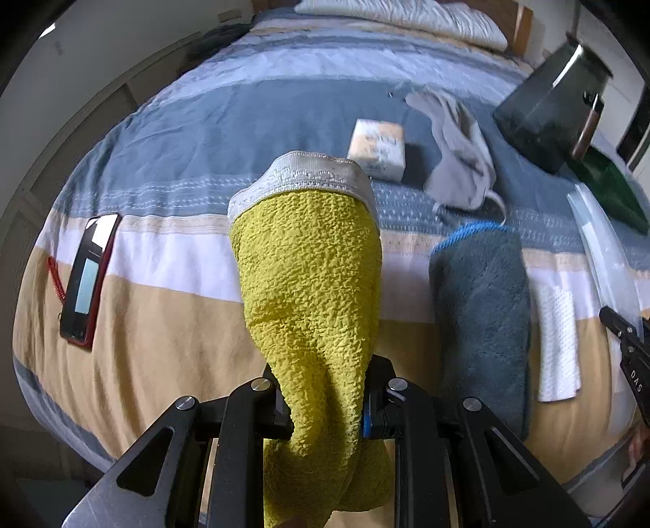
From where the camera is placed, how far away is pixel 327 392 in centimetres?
7.6

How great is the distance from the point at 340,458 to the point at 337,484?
0.012 m

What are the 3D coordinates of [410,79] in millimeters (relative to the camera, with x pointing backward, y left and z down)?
(-323, -148, -344)

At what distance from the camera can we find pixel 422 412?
6.1cm

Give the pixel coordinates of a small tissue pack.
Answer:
(380, 148)

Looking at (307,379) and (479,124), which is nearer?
(307,379)

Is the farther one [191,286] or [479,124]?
[479,124]

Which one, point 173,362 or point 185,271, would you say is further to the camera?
point 185,271

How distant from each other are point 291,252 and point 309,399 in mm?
50

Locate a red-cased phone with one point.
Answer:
(87, 280)

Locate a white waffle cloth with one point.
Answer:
(558, 349)

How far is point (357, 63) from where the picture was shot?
369mm

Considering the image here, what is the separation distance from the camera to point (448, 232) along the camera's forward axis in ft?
0.567

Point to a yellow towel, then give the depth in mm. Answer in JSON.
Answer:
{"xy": [313, 275], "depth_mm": 85}

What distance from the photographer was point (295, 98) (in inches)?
10.77

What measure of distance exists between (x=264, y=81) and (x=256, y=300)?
1.380 feet

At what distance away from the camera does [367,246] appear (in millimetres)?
96

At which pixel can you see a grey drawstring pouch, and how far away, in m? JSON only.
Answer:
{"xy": [459, 154], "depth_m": 0.215}

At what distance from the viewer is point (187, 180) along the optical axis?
8.11 inches

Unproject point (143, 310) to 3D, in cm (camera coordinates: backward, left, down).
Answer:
(-15.2, 13.8, 2.6)

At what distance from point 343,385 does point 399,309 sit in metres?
0.095

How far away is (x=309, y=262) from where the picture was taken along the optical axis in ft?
0.282
